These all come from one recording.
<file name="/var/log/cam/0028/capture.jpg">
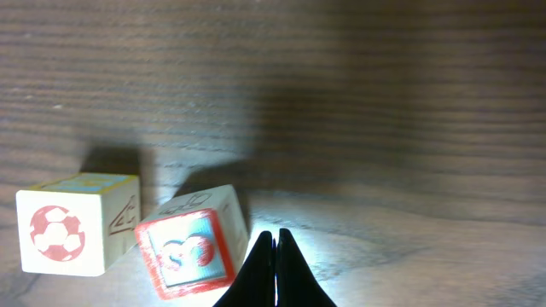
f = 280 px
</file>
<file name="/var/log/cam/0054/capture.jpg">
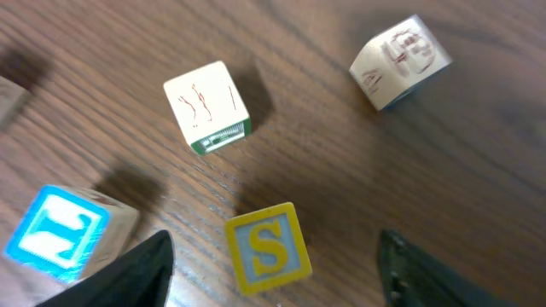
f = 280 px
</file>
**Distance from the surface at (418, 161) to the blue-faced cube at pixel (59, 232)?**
The distance from the blue-faced cube at pixel (59, 232) to the surface at (418, 161) is 17.3 cm.

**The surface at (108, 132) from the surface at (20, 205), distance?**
The Euclidean distance from the surface at (108, 132) to the surface at (20, 205) measures 5.5 cm.

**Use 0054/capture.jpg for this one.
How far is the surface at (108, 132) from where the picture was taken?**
Along the camera's viewing axis, the surface at (108, 132) is 14.8 cm out.

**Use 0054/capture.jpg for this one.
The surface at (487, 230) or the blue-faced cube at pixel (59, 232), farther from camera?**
Given the surface at (487, 230) and the blue-faced cube at pixel (59, 232), the farther one from the lens is the surface at (487, 230).

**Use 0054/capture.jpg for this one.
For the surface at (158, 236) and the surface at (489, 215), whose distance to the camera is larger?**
Of the surface at (158, 236) and the surface at (489, 215), the more distant from the viewpoint is the surface at (489, 215).

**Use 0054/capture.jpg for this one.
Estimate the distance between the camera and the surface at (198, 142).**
The z-distance from the camera to the surface at (198, 142) is 12.3 cm.

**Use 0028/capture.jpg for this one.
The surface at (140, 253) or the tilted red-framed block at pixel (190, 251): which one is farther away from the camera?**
Out of the surface at (140, 253) and the tilted red-framed block at pixel (190, 251), the one further from the camera is the surface at (140, 253).

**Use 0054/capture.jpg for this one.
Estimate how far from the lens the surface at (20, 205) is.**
In camera coordinates, the surface at (20, 205) has a depth of 13.8 cm.

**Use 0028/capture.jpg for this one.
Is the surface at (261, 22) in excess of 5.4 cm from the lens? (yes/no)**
Yes

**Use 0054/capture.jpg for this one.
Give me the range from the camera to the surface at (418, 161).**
The camera's distance to the surface at (418, 161) comes out to 15.3 cm.

